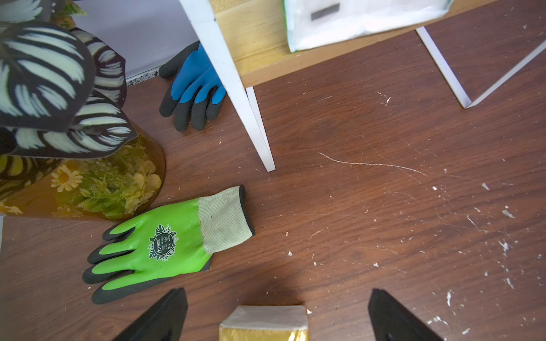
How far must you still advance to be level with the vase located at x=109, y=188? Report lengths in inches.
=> It's 5.4 inches.
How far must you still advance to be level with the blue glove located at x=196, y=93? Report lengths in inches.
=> It's 10.5 inches.
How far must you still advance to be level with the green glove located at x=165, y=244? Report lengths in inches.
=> It's 5.2 inches.
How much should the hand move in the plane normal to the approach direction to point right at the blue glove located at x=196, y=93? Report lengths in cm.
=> The in-plane displacement from the gripper axis to the blue glove located at x=196, y=93 amounts to 12.1 centimetres to the left and 6.9 centimetres up.
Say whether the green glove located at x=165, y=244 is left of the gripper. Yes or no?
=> Yes.
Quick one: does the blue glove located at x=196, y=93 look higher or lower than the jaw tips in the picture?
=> The blue glove located at x=196, y=93 is higher in the picture.
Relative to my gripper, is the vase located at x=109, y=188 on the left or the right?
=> Left, I think.
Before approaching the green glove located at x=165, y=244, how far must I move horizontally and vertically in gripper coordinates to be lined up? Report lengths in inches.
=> Shift 5.6 inches to the left and 3.8 inches down.
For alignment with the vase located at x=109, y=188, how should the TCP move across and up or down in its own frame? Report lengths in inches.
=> To center the vase located at x=109, y=188 on the tool axis, the gripper moves 7.6 inches to the left and 0.8 inches down.
